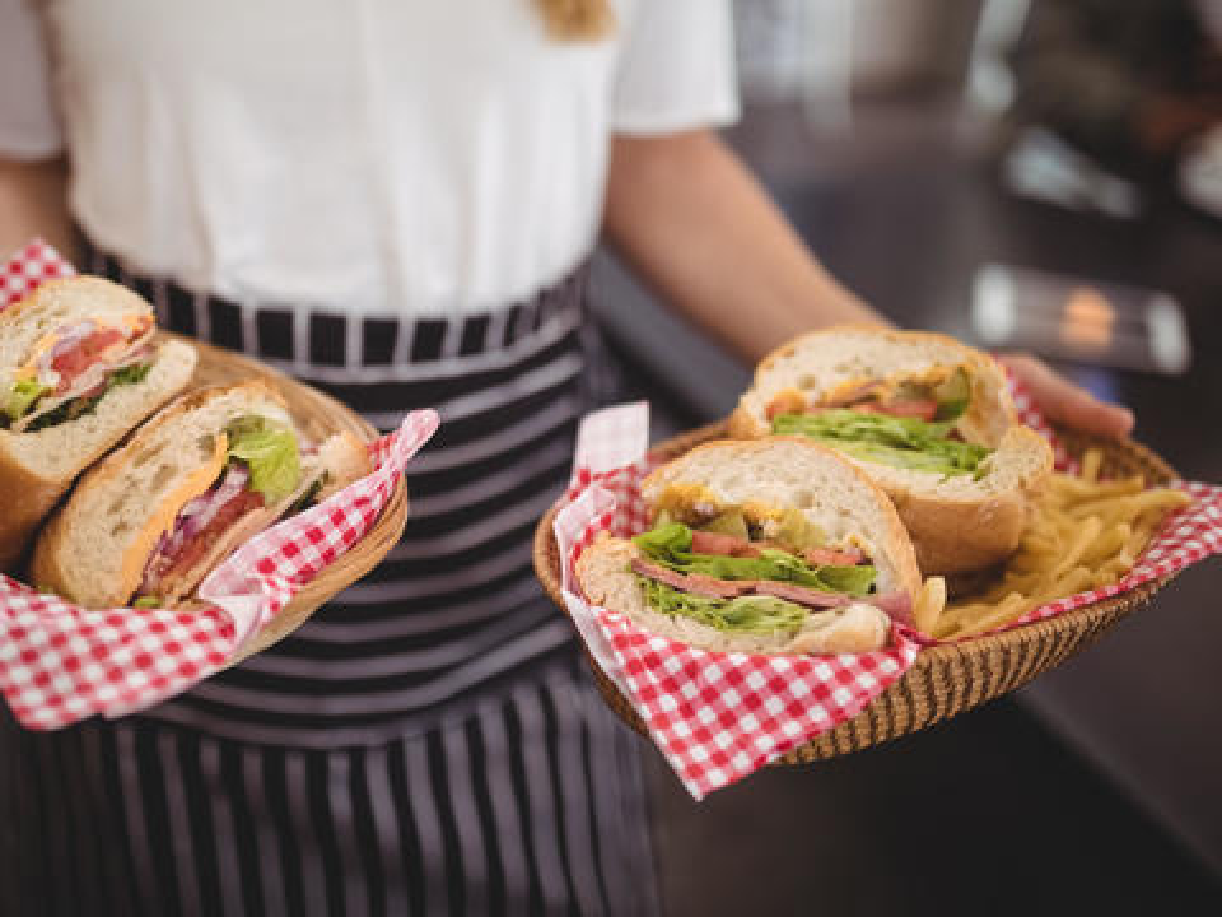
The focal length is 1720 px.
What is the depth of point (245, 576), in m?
0.609
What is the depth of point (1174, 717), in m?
0.805
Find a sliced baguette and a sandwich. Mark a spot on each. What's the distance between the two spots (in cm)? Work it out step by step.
Sliced baguette: at (920, 495), depth ≈ 66.7 cm
Sandwich: at (759, 554), depth ≈ 62.9 cm
Offset in the image plane ≈ 7.1 cm
Depth offset = 66.7 − 62.9 = 3.8 cm
Straight-line distance = √(offset in the image plane² + depth offset²) = √(7.1² + 3.8²) = 8.1 cm
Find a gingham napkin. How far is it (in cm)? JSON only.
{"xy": [795, 689], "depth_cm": 57.3}
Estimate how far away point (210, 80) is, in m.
0.723
